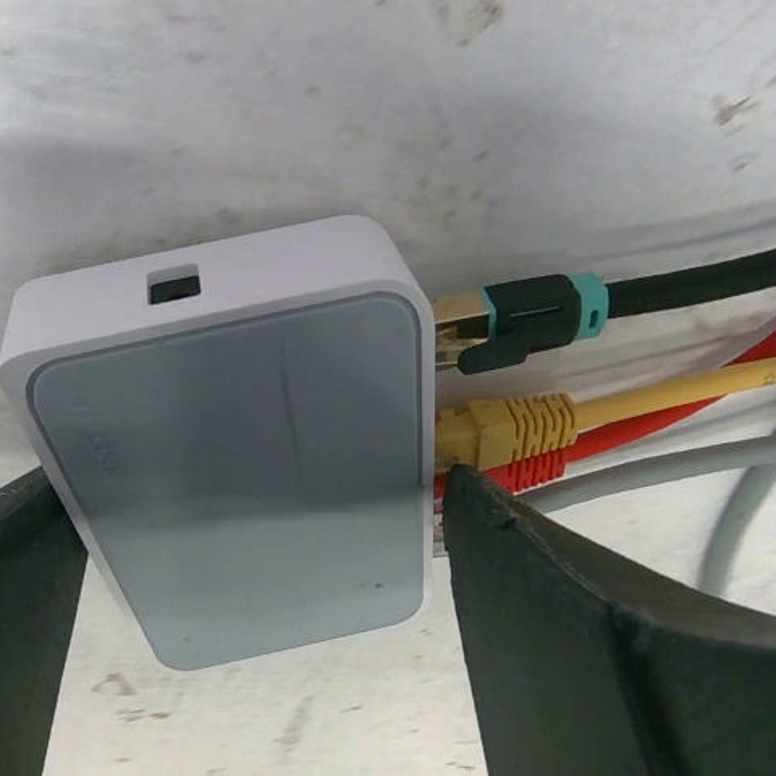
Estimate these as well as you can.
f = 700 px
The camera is 4.6 inches above the work surface.
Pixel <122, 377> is 1.1 inches above the work surface.
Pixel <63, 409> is 1.2 inches above the work surface.
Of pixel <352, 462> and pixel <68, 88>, pixel <352, 462> is higher.
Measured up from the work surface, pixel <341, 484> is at 1.1 inches.
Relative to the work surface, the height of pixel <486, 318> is 0.7 inches.
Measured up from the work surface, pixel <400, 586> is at 1.1 inches.
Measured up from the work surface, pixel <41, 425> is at 1.2 inches.
